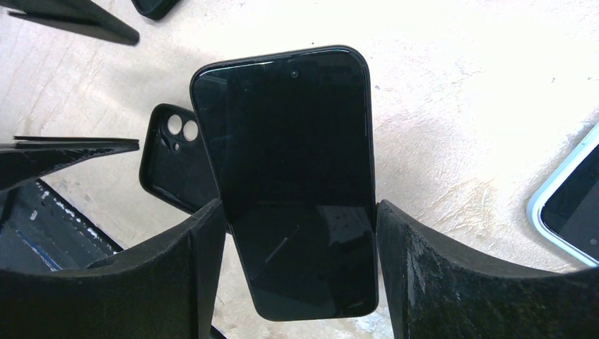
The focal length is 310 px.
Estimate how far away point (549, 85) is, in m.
0.162
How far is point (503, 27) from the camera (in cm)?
16.8
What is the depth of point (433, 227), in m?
0.188
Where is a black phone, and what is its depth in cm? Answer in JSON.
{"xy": [281, 104], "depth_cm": 12.5}
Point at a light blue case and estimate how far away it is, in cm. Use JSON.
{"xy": [547, 187], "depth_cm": 15.6}
